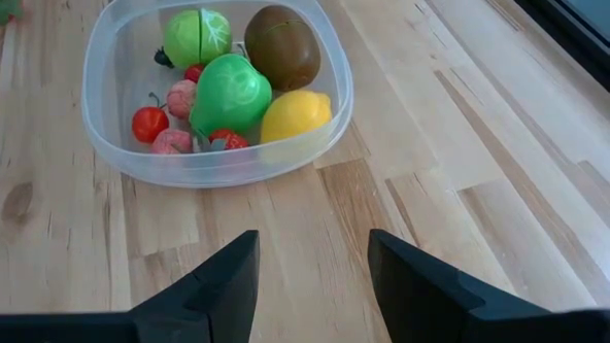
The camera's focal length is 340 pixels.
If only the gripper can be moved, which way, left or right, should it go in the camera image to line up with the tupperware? left
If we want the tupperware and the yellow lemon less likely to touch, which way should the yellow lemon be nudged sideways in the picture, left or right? right
